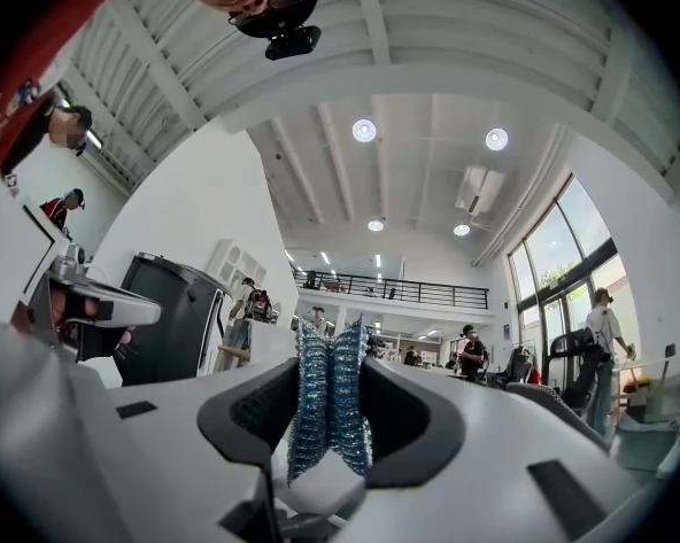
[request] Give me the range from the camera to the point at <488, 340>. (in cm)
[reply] 462.8 centimeters from the camera.
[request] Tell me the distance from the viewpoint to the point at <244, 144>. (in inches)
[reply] 90.8 inches or so.
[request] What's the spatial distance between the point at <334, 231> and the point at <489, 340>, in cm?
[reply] It's about 718.7 centimeters.
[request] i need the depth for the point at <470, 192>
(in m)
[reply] 3.620 meters or so.
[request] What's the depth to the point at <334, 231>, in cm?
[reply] I'd say 733.0 centimeters.
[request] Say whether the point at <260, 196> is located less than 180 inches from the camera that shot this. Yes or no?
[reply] Yes
